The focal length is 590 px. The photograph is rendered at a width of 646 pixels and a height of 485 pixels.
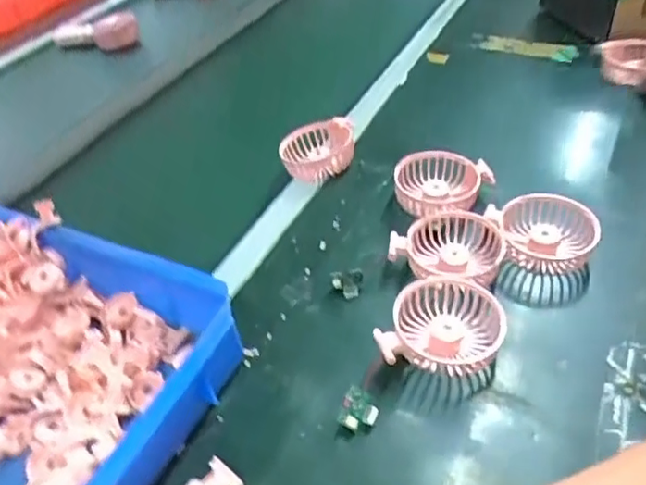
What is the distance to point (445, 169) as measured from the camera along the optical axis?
0.676 metres

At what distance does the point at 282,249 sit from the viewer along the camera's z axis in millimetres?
617

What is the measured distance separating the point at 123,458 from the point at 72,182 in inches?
56.04

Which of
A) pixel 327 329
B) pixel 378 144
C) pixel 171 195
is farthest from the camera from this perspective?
pixel 171 195

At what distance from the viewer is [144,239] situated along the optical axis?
1.876 m

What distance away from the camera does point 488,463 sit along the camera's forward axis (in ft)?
1.409

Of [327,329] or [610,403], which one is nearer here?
[610,403]

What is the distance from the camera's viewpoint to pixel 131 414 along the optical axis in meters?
0.450

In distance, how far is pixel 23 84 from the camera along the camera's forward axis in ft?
4.186

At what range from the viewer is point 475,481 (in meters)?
0.427

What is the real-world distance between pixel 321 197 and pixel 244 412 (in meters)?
0.281

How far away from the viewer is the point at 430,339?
18.99 inches

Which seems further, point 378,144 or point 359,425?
point 378,144

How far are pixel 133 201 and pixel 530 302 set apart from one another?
4.663 feet

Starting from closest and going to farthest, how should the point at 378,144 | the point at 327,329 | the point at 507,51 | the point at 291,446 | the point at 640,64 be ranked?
the point at 291,446
the point at 327,329
the point at 640,64
the point at 507,51
the point at 378,144

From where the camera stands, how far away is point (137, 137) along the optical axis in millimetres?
1554

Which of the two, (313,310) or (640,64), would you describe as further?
(640,64)

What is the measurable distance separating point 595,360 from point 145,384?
0.364 metres

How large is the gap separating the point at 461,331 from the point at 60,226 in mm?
389

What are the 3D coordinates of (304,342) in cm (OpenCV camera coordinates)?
(-1.6, 8.9, 52.0)

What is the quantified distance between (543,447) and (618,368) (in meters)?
0.097

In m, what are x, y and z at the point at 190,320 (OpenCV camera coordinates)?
(-0.117, 0.069, 0.516)

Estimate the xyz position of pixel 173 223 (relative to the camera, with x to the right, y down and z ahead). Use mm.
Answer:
(-460, -58, 1808)
